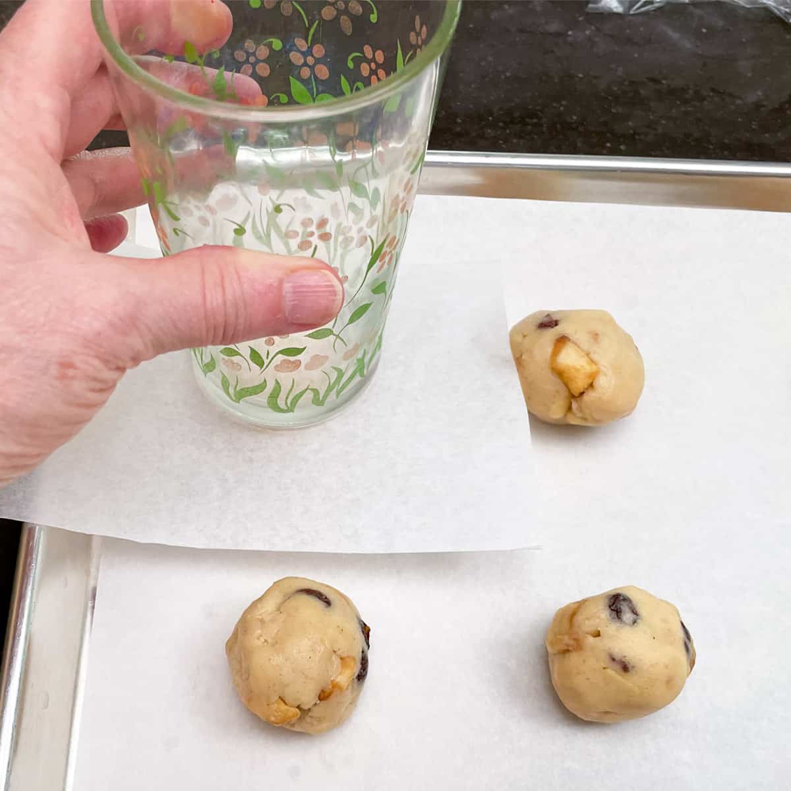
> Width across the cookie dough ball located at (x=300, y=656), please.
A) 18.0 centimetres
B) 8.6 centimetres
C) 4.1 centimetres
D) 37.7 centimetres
C
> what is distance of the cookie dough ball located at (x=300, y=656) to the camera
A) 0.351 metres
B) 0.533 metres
A
